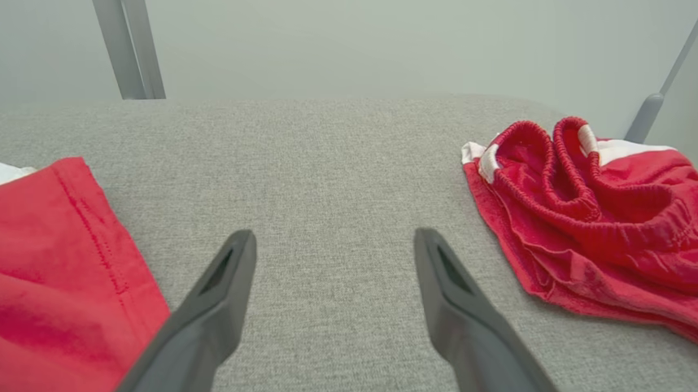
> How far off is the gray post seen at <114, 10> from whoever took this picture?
587 millimetres
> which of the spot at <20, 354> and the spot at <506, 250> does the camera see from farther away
The spot at <506, 250>
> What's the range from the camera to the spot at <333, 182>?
274 millimetres
